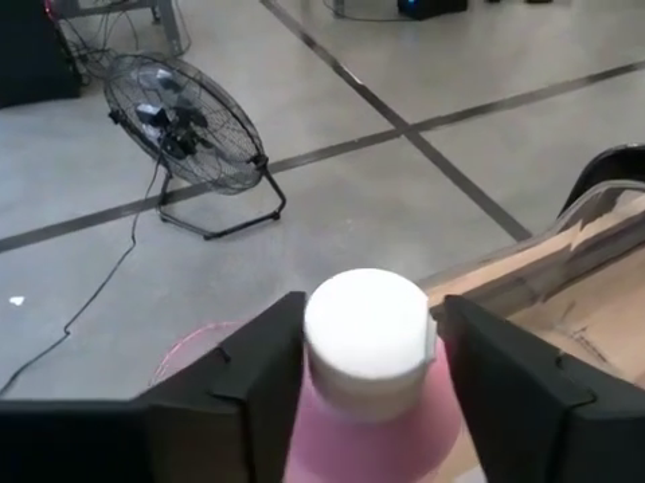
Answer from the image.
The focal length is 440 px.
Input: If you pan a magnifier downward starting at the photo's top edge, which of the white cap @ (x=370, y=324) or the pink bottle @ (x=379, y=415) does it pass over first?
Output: the white cap
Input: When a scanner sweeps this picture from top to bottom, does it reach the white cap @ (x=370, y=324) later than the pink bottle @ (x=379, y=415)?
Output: no
